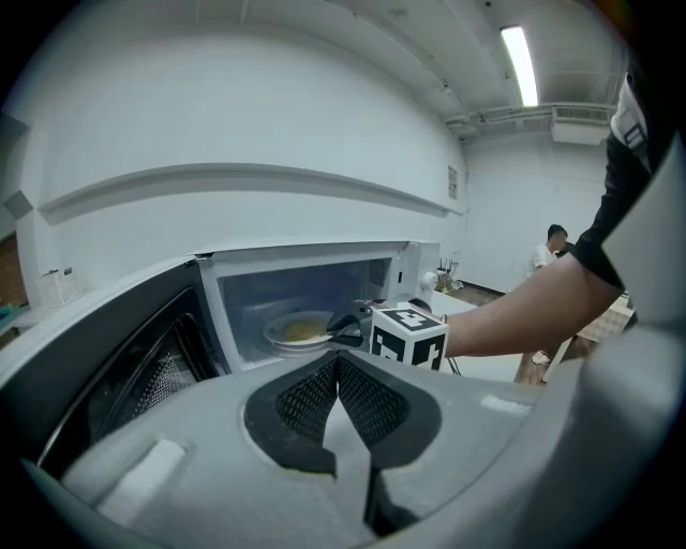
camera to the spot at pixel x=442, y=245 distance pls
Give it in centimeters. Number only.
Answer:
260.0
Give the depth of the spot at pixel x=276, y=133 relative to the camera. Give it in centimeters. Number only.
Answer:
88.9
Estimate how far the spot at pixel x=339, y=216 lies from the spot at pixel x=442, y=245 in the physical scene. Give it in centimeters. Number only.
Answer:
215.5
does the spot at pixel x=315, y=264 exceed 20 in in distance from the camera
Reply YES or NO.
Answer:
NO
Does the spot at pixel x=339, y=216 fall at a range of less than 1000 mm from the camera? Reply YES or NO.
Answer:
NO
